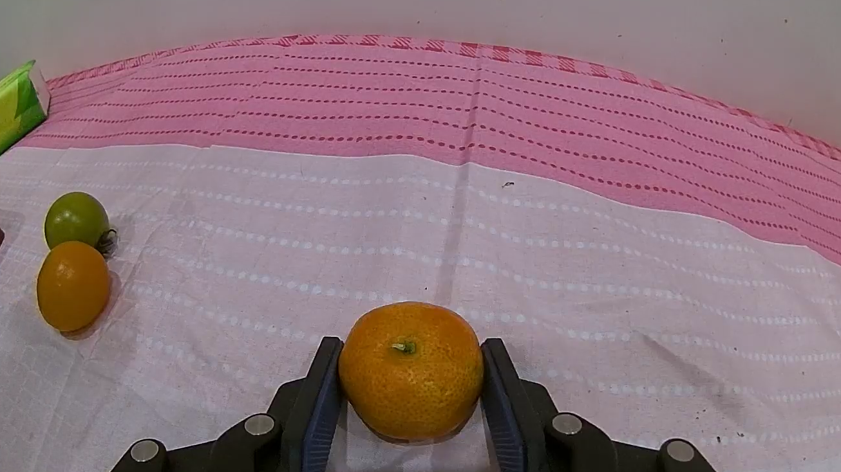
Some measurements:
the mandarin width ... 1.5 inches
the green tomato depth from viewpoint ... 5.2 inches
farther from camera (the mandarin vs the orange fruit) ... the orange fruit
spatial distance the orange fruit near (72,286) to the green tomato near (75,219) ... 1.5 inches
